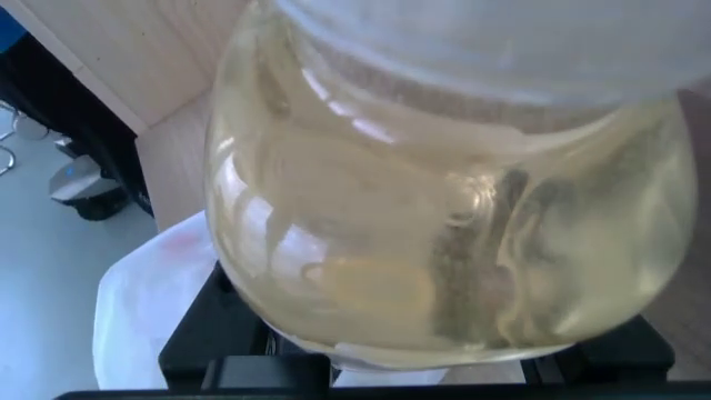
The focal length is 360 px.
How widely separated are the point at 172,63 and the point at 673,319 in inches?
23.68

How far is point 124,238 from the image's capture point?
4.383ft

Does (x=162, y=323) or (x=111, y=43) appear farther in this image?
(x=111, y=43)

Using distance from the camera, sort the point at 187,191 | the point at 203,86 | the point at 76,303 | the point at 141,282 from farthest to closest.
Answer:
the point at 76,303, the point at 203,86, the point at 187,191, the point at 141,282

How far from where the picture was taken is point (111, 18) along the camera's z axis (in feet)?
1.465

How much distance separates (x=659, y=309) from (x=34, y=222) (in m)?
2.002

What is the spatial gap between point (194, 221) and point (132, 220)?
1.355 metres

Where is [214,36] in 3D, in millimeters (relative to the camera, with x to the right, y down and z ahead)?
(-200, -235, 512)

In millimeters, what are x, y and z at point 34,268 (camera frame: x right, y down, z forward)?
(-1194, 251, 1337)

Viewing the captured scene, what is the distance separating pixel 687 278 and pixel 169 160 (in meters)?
0.545

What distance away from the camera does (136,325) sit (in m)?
0.233

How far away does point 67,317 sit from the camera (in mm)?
1169

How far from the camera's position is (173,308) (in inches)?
10.12

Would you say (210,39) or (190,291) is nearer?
(190,291)

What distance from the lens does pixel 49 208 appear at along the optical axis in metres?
1.549

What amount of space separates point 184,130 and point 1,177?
1.899 m

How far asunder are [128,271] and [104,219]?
144.5 cm

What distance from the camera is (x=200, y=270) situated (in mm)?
273

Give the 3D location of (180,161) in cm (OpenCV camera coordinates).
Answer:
(-23.2, -5.2, 48.0)

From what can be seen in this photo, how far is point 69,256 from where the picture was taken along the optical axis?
133.9cm

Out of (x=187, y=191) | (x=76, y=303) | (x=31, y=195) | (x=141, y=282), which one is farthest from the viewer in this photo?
(x=31, y=195)

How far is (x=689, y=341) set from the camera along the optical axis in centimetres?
21.8

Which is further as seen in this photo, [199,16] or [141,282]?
[199,16]
